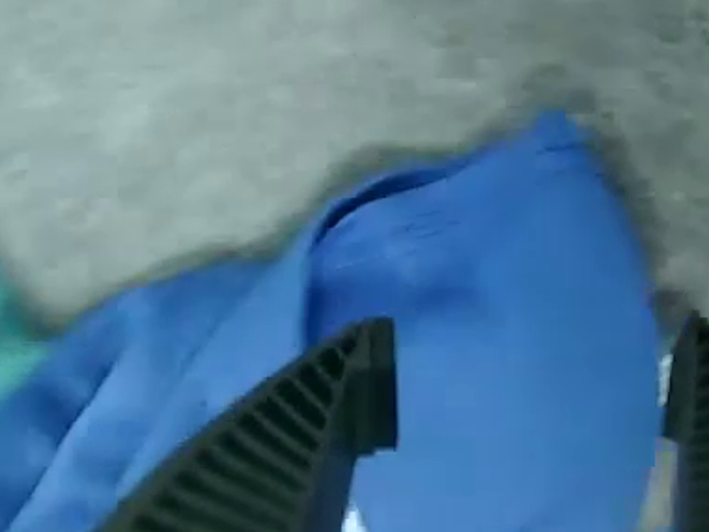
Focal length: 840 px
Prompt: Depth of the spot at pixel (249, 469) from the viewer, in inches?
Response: 4.0 inches

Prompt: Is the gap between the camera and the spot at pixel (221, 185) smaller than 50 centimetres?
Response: yes

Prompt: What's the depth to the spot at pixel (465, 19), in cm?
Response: 23.2 centimetres

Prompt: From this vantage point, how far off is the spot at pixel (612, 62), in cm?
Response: 22.3 centimetres

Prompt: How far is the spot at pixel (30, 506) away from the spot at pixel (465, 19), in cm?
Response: 17.3 centimetres

